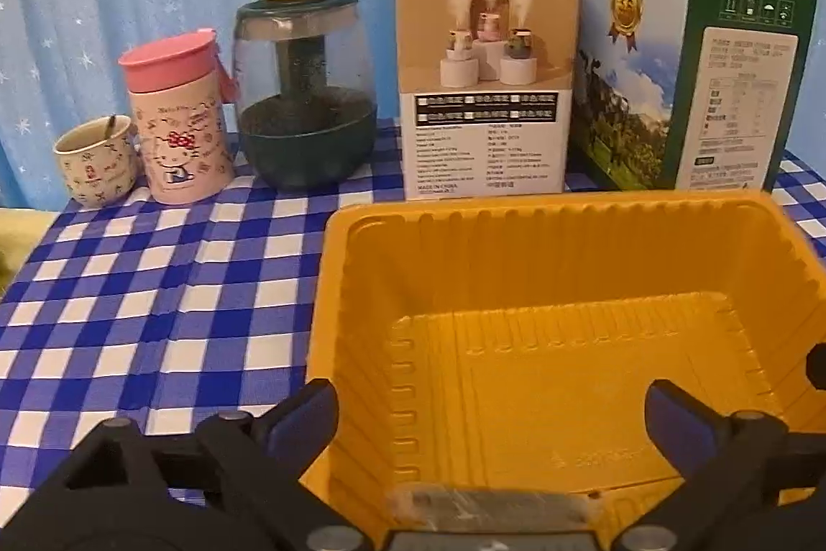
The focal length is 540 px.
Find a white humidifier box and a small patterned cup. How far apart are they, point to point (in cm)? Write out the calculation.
White humidifier box: at (482, 89), depth ≈ 38.4 cm
Small patterned cup: at (94, 157), depth ≈ 37.7 cm
Difference across the image ≈ 35.0 cm
Depth difference = 38.4 − 37.7 = 0.7 cm
Distance = √(difference across the image² + depth difference²) = √(35.0² + 0.7²) = 35.0 cm
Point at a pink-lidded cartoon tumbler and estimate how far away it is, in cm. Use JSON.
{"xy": [178, 125], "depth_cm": 38.4}
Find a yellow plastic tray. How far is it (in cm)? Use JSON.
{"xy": [542, 207], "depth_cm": 29.2}
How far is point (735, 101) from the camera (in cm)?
34.1
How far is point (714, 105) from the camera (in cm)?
33.9
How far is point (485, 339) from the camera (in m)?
0.304
